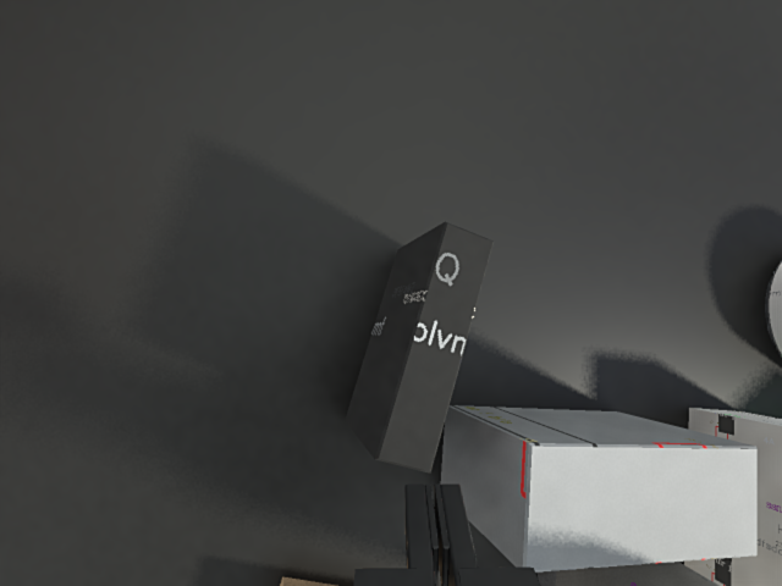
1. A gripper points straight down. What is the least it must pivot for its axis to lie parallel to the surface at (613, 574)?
approx. 0 degrees
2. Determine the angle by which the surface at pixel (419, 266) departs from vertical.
approx. 0 degrees
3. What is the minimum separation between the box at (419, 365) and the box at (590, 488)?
approx. 2.5 cm
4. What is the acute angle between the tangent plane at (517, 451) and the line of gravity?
approx. 0 degrees
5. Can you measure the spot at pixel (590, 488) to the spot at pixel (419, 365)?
approx. 6.9 cm
